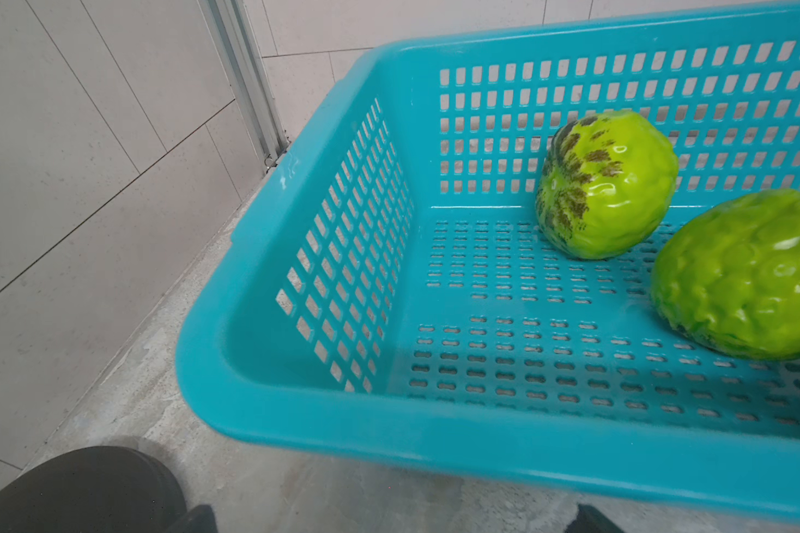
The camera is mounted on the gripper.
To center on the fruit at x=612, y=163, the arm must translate right.
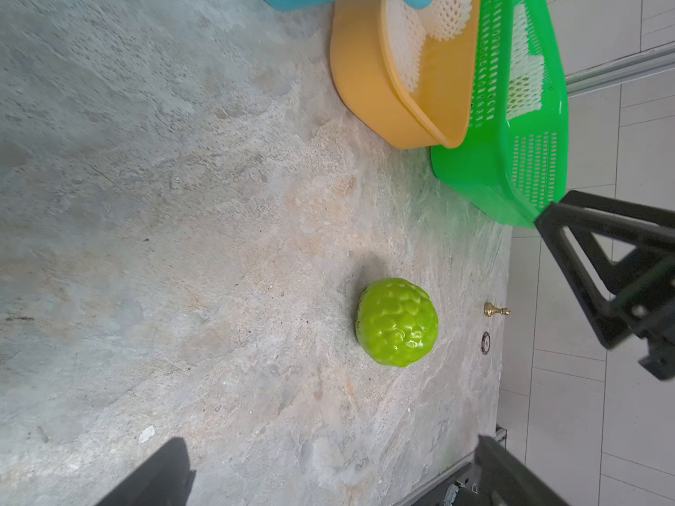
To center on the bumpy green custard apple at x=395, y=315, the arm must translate right.
